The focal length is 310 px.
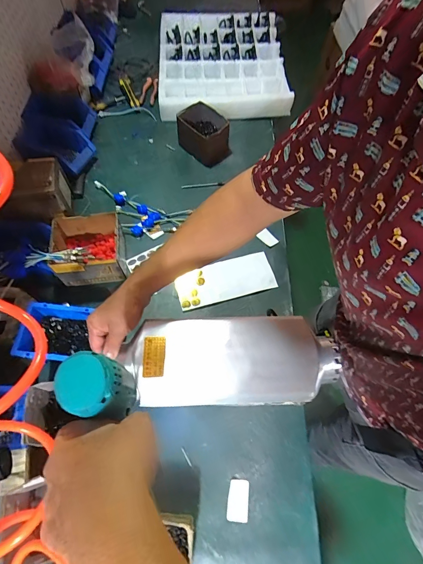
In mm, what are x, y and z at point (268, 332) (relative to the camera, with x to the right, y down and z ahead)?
(94, 84, 515)

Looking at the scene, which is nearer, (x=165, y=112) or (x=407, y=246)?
(x=407, y=246)

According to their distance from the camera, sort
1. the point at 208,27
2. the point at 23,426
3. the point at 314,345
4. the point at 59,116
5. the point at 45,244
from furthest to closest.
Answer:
the point at 208,27 → the point at 59,116 → the point at 45,244 → the point at 314,345 → the point at 23,426

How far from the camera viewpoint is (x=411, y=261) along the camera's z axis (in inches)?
8.84

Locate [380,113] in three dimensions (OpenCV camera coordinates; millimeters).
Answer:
(128, -127, 235)

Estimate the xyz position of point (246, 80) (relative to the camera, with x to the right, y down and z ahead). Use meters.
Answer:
(0.123, -0.704, 1.086)

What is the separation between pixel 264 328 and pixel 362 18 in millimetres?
2130

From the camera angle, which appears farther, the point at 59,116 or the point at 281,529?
the point at 59,116

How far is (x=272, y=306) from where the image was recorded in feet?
2.495

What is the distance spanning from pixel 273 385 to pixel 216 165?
723 millimetres

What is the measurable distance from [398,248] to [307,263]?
1397mm

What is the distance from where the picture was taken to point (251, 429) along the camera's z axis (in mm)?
639

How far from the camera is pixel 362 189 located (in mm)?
273

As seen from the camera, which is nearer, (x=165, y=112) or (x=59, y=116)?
(x=59, y=116)

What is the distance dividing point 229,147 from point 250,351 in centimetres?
72.7

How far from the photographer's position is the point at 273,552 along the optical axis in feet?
1.805

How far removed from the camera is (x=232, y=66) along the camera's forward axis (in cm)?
112.2

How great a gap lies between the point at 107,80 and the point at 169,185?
518 millimetres

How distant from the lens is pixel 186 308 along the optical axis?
0.738 m

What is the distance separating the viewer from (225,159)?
983mm

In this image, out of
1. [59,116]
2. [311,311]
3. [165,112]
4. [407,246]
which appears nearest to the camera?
[407,246]

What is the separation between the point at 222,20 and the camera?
1.244m

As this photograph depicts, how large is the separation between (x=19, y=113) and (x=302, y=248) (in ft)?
4.082
